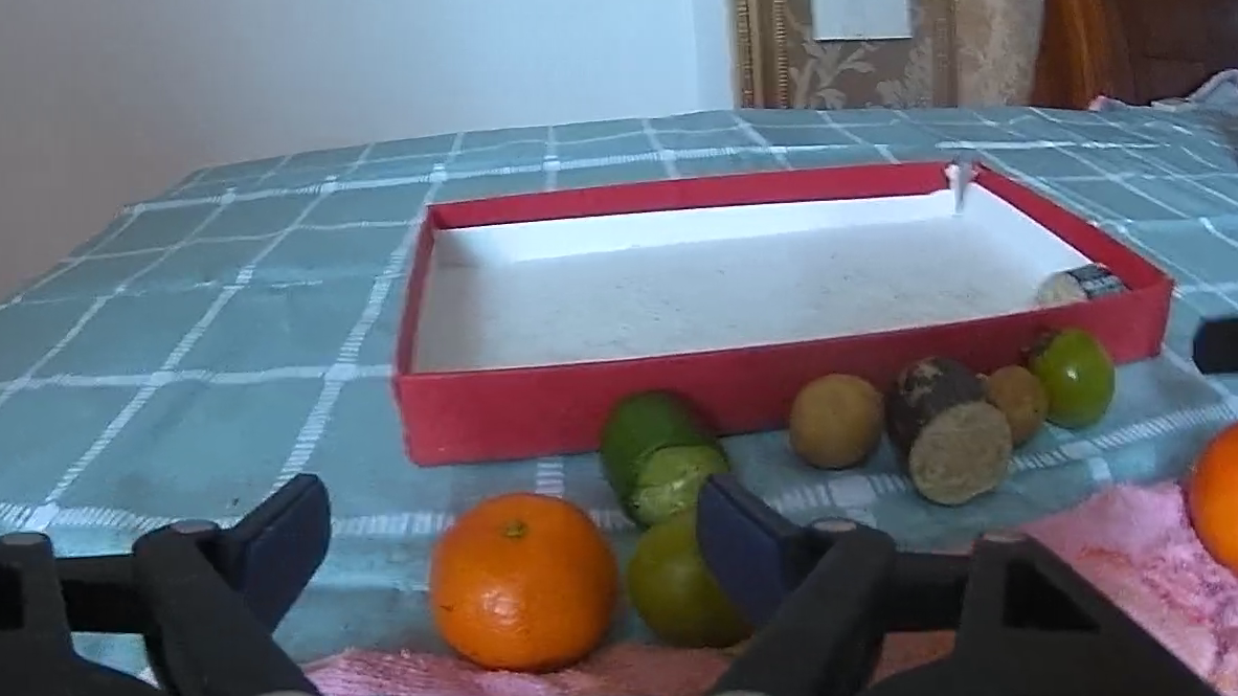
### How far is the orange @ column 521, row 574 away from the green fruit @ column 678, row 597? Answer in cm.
Approx. 3.4 cm

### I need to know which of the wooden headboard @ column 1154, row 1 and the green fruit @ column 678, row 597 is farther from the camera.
The wooden headboard

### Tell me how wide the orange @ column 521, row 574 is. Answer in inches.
Approx. 1.6 in

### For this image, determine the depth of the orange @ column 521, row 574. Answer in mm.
Approx. 156 mm

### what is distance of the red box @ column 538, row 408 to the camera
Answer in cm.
Approx. 23.3 cm

